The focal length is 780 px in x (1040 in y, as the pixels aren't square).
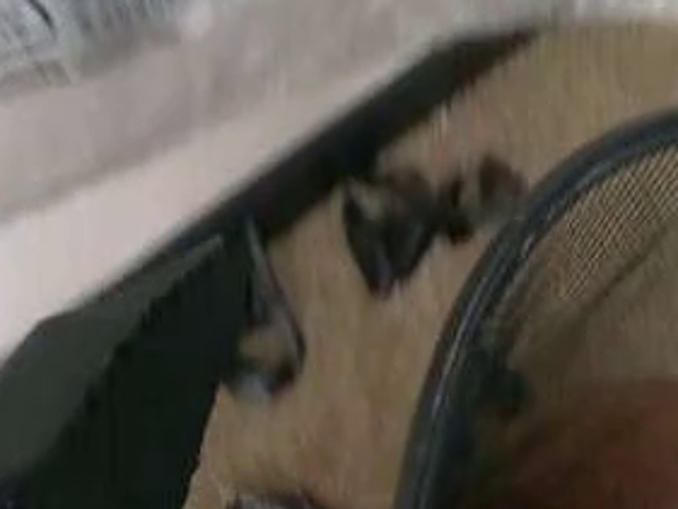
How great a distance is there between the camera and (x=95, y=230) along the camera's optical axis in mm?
383

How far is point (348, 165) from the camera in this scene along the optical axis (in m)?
0.50

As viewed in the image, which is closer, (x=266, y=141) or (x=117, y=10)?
(x=117, y=10)

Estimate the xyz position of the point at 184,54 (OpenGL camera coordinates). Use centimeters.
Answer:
(-4.1, 4.2, -22.9)

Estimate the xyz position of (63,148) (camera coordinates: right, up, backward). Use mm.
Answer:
(-71, 21, -225)

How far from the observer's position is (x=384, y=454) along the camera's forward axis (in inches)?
17.47

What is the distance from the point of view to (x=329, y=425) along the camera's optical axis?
44.7 centimetres

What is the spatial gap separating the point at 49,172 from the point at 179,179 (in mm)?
177

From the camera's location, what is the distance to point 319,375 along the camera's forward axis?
0.46 m

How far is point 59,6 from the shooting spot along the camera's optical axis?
0.20 m

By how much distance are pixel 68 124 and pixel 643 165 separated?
0.512ft

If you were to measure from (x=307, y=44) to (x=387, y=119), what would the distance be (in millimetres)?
250

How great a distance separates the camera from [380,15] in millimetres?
258

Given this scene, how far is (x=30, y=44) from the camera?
204 mm

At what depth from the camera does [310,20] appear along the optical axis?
24.6cm

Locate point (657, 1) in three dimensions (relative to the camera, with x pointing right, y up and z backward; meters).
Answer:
(0.125, 0.075, -0.290)

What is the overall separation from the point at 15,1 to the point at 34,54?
0.43 inches

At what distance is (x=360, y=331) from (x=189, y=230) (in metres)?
0.11
